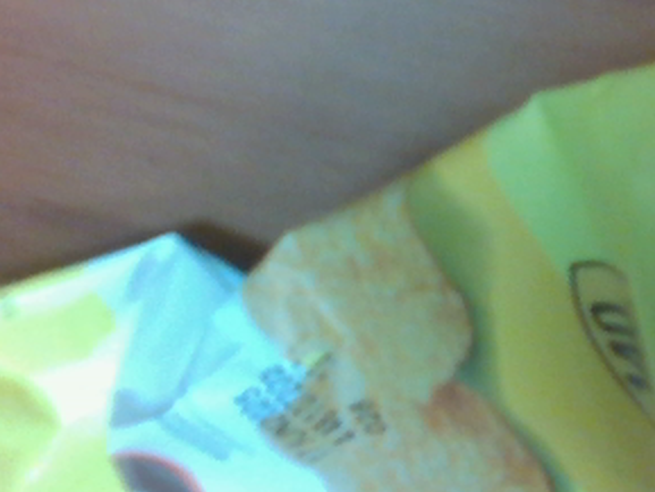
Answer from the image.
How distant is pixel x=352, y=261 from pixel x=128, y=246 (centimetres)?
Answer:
4.5 cm
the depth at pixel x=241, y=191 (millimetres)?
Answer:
185 mm
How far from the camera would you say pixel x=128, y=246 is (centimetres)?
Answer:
19.4 cm
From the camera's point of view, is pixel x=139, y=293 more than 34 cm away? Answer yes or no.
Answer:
No
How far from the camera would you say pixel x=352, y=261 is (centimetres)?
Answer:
16.2 cm
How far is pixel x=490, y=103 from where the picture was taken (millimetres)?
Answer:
167 mm
